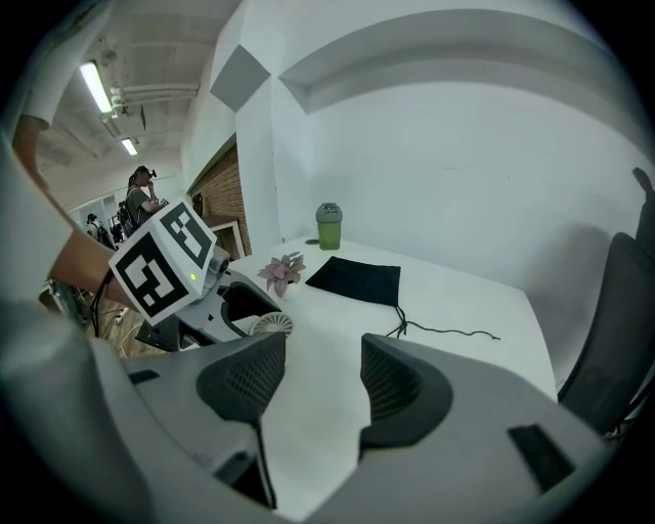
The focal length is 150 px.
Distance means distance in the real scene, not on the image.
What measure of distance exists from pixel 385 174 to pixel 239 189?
1.307 metres

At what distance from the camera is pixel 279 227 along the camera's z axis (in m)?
0.657

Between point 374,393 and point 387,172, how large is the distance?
56.9 cm

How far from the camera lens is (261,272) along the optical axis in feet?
0.896

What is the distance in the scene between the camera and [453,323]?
0.702ft

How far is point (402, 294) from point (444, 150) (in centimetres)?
42.9

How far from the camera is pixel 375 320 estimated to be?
0.245 m

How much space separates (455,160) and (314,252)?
52.5cm

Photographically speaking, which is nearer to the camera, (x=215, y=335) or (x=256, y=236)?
(x=215, y=335)

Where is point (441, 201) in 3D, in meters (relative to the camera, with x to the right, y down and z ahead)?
(0.348, -0.174, 0.392)

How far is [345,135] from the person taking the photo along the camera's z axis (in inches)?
19.61

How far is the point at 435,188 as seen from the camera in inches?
15.41

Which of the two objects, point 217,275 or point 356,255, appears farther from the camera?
point 356,255

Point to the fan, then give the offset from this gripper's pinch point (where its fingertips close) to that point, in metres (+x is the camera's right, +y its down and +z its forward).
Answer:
(271,323), offset (-0.068, 0.036, 0.086)

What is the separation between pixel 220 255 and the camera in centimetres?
14.8

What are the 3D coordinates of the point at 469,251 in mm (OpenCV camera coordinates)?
(442, -22, 381)

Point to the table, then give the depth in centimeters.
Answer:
(462, 298), 26.7 centimeters

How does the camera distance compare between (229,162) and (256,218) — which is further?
(229,162)

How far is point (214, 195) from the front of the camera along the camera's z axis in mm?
1863
